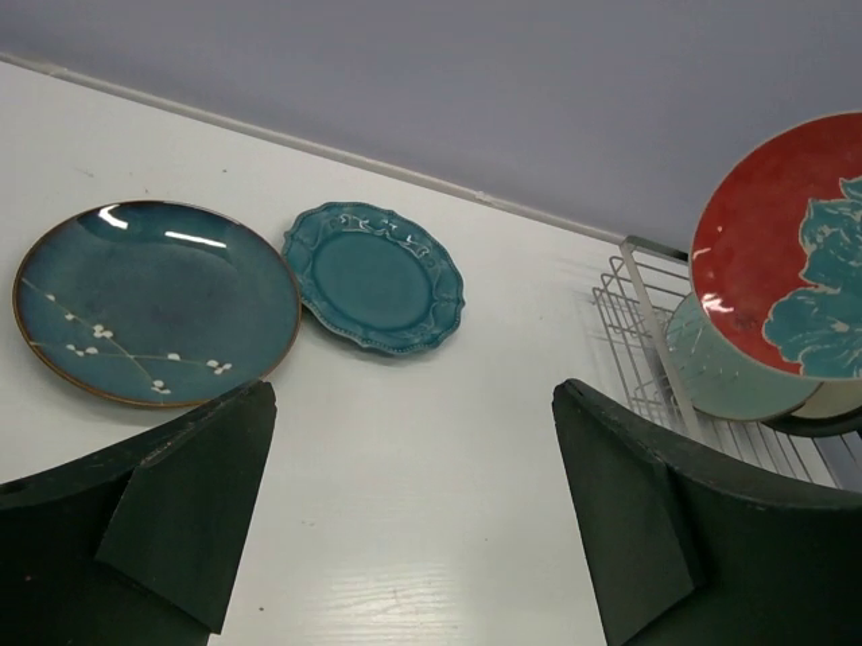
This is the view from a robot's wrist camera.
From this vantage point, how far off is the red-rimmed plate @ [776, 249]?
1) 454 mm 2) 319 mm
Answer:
1
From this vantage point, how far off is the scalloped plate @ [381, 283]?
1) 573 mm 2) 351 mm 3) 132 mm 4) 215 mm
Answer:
1
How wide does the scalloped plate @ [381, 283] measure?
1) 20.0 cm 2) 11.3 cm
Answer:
1
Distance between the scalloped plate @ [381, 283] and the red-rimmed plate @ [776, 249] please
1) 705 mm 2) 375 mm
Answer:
2
